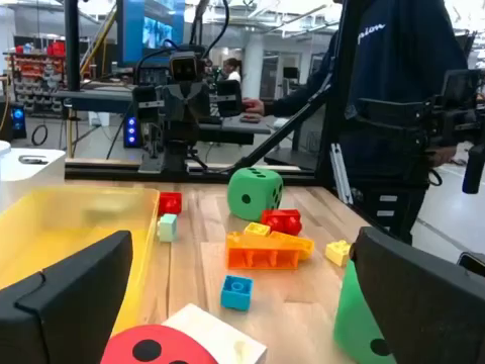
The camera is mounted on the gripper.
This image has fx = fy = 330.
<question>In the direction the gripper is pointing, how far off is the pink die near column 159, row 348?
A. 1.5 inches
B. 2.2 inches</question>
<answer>B. 2.2 inches</answer>
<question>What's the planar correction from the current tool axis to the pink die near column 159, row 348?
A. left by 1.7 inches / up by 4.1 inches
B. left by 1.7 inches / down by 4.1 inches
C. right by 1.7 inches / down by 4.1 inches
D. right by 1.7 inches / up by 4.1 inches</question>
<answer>B. left by 1.7 inches / down by 4.1 inches</answer>
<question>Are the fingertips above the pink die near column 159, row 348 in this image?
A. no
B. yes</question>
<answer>B. yes</answer>
